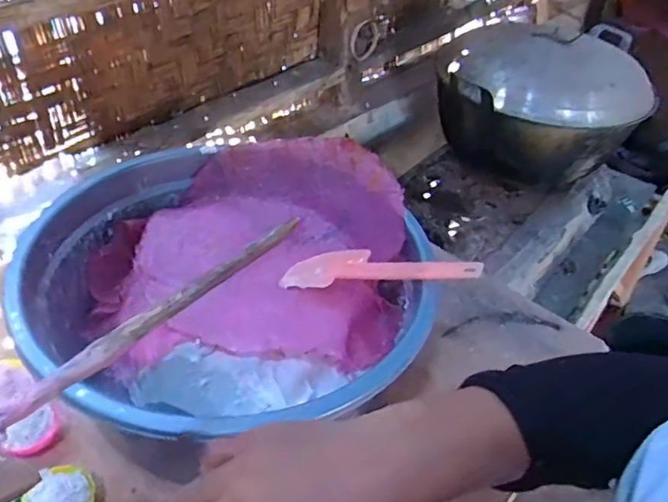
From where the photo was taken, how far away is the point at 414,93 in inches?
54.57

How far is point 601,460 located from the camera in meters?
0.32

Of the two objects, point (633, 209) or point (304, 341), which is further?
point (633, 209)

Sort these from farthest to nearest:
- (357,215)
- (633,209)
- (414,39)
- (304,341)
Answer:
(414,39), (633,209), (357,215), (304,341)

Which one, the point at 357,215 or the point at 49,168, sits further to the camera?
the point at 49,168

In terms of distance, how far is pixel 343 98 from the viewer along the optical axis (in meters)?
1.34

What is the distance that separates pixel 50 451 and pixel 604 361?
0.53 metres

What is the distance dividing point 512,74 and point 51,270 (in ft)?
2.92

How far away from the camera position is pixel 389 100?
1413 mm

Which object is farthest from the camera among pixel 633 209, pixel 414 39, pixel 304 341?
pixel 414 39

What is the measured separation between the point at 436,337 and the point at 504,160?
1.915 ft

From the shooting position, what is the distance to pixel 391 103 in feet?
4.62

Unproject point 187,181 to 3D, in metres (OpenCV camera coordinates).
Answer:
(-0.187, -0.089, 0.719)

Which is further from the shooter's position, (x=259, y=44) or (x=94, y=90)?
(x=259, y=44)

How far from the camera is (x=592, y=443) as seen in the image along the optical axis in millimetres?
316

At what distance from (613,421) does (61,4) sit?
2.729ft

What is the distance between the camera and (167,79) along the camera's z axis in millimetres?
1057

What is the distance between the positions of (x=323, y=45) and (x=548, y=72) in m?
0.49

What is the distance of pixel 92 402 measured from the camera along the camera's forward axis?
429mm

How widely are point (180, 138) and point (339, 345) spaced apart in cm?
69.4

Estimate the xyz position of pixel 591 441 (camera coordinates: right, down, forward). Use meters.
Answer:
(0.142, 0.105, 0.317)

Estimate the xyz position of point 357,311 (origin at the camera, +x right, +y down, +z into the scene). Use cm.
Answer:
(2.6, 6.7, 62.2)

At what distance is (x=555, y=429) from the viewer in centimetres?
31.2
